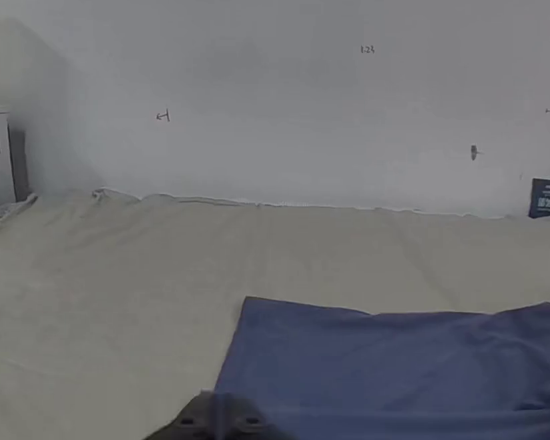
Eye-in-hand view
What is the distance between the camera and point (x=516, y=419)? Give it in mm.

267 mm

How distant is point (x=384, y=214) from point (x=139, y=72)? Give it in mm.

883 mm

How far back from the lens is point (x=372, y=11)? Give it in mm.

1004 mm

What's the distance to point (x=449, y=189) from the camera position? Give it in mm.

1105 mm

how far point (x=29, y=348) from point (x=465, y=147)
Give it in mm.

1175 mm

